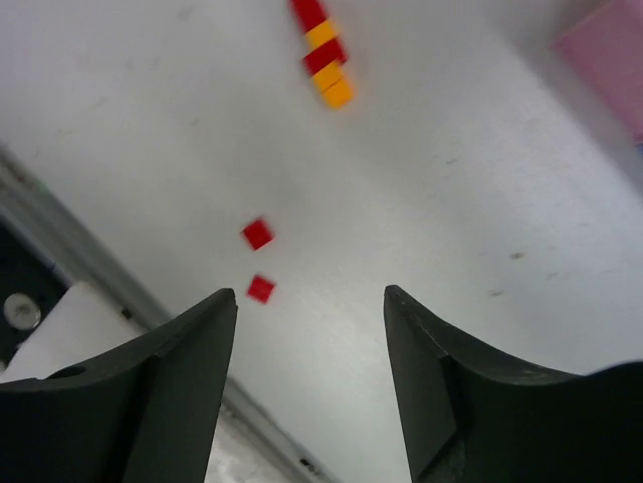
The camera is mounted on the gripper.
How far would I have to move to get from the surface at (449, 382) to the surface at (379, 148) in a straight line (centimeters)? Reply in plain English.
A straight line from the surface at (449, 382) to the surface at (379, 148) would be 19 centimeters long.
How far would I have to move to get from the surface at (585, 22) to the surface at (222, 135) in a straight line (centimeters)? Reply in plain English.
A straight line from the surface at (585, 22) to the surface at (222, 135) would be 21 centimeters long.
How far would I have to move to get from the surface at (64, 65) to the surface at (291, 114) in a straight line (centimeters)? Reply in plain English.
A straight line from the surface at (64, 65) to the surface at (291, 114) would be 16 centimeters long.
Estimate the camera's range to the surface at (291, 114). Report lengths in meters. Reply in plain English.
The camera sees the surface at (291, 114) at a depth of 0.24 meters.
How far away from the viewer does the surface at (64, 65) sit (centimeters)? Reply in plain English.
The surface at (64, 65) lies at roughly 26 centimeters from the camera.
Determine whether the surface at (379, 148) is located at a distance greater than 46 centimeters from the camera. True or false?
false
